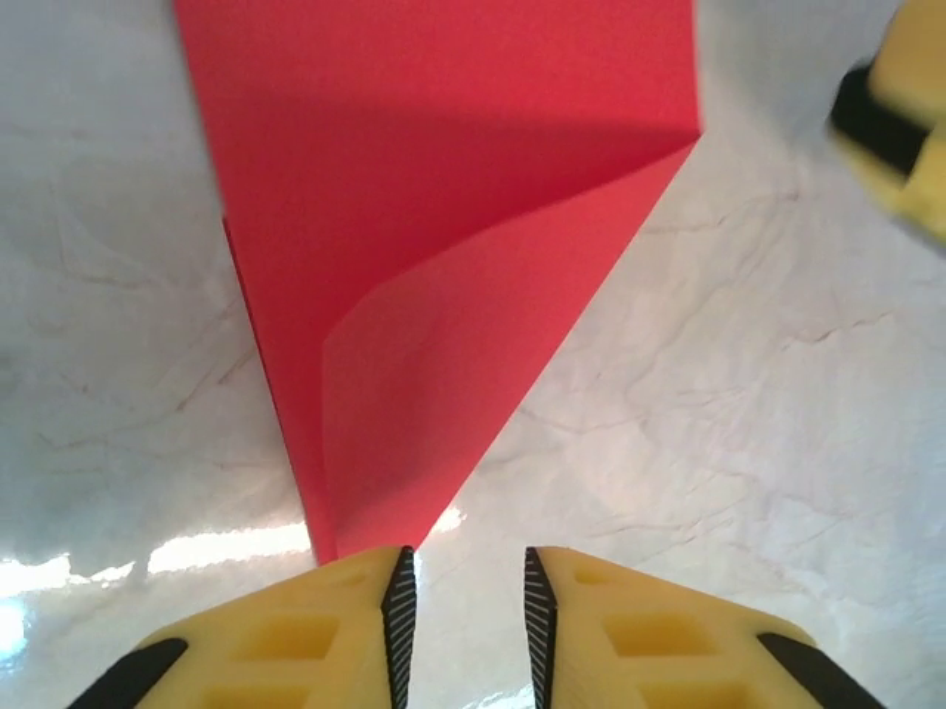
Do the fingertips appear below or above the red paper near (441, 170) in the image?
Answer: In the image, the fingertips are below the red paper near (441, 170).
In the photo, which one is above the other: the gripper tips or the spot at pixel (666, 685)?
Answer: The gripper tips appear above the spot at pixel (666, 685) in the photo.
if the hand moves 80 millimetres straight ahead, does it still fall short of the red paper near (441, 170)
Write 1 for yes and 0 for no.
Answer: 0
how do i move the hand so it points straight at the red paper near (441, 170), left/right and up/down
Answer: The offset is 6 millimetres left and 54 millimetres up.
